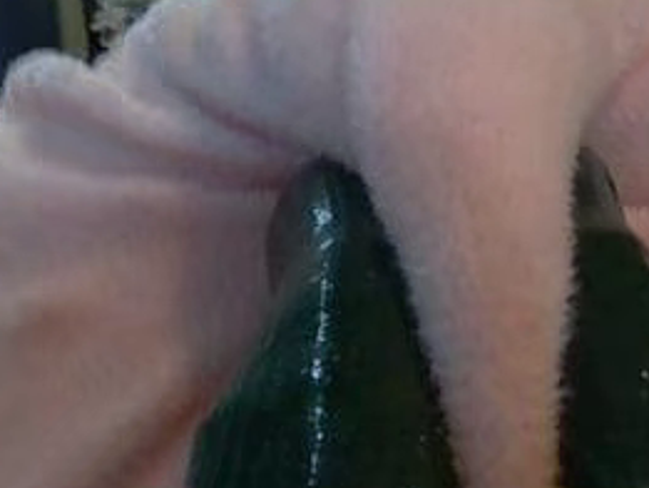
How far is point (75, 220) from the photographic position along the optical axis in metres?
0.113

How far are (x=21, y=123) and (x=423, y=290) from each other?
0.078m

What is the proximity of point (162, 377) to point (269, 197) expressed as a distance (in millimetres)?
21

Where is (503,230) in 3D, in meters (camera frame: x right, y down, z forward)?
(0.011, -0.001, 0.065)

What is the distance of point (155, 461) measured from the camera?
3.91 inches

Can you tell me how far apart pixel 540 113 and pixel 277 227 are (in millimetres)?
25

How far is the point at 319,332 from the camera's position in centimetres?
6.4

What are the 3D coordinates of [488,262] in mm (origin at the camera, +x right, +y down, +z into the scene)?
(10, 1, 65)

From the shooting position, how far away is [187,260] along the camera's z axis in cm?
10.8

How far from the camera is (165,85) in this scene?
0.365 ft

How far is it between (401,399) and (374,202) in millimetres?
17

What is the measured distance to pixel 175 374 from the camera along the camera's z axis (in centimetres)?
10.3

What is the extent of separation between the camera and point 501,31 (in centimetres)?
7.3

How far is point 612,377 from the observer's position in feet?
0.203

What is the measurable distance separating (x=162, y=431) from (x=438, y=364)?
0.146 feet

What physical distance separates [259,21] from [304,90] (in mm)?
12

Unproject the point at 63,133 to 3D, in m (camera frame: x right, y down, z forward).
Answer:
(-0.031, -0.013, 0.122)

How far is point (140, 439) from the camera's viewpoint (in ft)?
0.327
